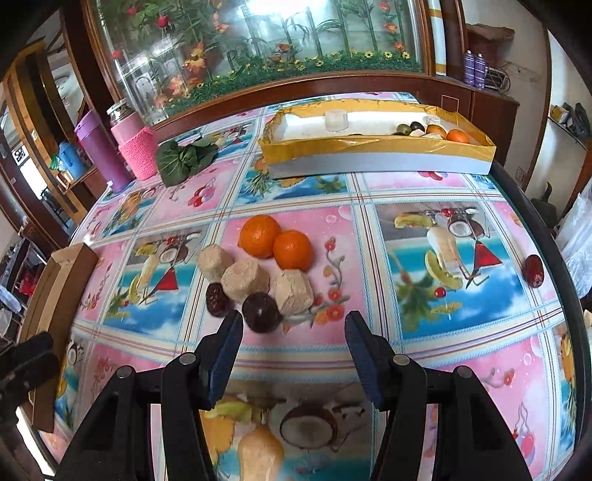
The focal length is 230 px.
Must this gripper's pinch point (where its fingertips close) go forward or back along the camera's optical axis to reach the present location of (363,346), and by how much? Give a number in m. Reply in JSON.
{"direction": "back", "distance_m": 0.043}

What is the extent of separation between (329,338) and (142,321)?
16.9cm

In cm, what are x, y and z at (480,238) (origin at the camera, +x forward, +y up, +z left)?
(15.3, 1.5, -16.9)

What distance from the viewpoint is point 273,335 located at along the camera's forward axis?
0.147m

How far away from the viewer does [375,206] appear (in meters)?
0.199

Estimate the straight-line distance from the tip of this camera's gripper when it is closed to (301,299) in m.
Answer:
0.016

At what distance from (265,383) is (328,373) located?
40 millimetres

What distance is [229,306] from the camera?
159 mm

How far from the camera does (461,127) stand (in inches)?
9.11

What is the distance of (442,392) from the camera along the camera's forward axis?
57 millimetres

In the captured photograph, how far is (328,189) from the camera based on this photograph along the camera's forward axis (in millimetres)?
229

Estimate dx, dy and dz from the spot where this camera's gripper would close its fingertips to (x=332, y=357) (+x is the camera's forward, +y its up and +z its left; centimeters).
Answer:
(0.0, -2.7, -2.4)

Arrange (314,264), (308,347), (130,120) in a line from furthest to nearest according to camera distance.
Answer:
(130,120)
(314,264)
(308,347)

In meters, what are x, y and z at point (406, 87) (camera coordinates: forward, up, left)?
(0.841, 0.888, -0.604)

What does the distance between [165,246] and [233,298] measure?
136mm

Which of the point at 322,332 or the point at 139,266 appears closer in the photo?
the point at 322,332

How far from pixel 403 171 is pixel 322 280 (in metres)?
0.168

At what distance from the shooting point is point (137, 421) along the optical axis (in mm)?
43

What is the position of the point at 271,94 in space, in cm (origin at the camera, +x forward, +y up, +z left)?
(94.9, 82.0, 11.0)

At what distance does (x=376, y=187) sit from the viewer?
21.8cm

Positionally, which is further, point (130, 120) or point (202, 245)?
point (130, 120)

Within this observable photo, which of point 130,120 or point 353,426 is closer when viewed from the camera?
point 353,426

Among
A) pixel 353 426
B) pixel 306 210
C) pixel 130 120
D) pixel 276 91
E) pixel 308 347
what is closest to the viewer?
pixel 353 426

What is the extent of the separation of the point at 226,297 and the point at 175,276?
0.078m

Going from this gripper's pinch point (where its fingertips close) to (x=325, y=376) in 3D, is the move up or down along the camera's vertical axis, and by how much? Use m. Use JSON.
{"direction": "down", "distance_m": 0.037}

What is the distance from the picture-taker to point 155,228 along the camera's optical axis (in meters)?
0.259

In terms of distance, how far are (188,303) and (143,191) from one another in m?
0.314
